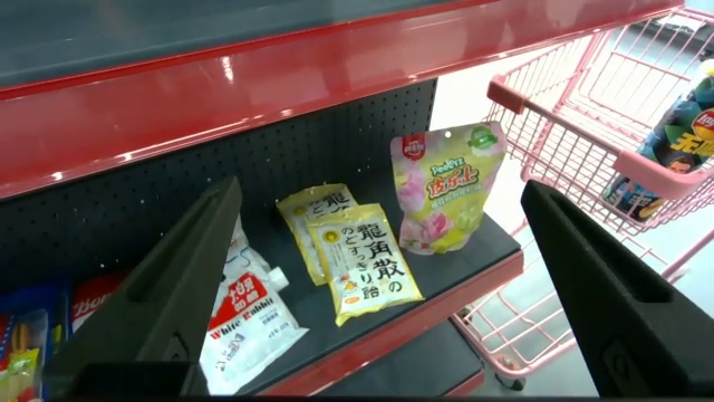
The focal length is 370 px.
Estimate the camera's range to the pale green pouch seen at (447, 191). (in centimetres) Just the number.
53.7
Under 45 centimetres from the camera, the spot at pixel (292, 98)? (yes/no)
yes
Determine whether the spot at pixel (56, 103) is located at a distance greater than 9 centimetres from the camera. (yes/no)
yes
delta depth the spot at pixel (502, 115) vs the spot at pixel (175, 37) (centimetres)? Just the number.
40.8
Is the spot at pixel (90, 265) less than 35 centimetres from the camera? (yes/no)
no
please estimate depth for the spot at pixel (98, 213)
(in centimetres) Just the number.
52.2
